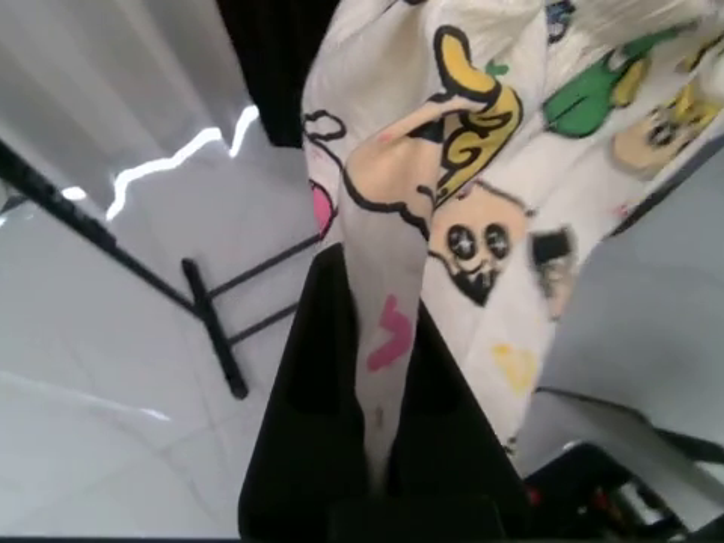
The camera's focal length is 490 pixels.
The range from the camera to pixel (655, 359) is 1.083 meters.
The depth of pixel (85, 163) is 1.283 meters.
The z-distance from the camera to pixel (561, 463) is 0.793 meters.
The depth of pixel (3, 317) is 1.257 meters.
